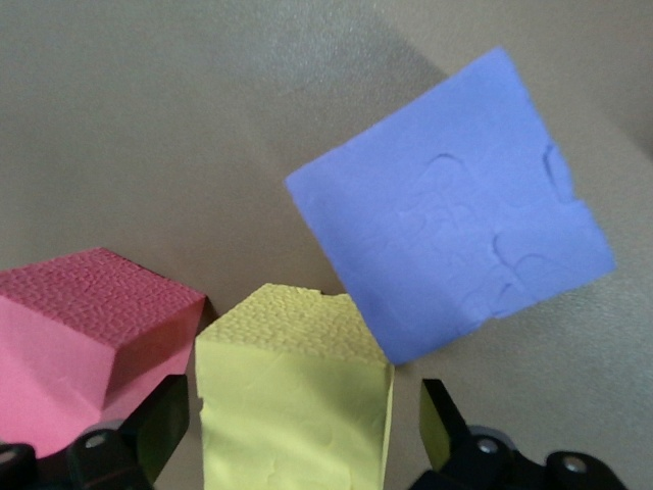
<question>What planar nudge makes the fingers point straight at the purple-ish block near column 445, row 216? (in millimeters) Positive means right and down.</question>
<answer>[+39, -76]</answer>
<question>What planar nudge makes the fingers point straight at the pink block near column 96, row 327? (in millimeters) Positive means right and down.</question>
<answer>[-70, -38]</answer>
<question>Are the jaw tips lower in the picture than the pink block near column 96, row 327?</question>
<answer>yes</answer>
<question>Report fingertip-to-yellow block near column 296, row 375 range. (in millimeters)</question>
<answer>55</answer>
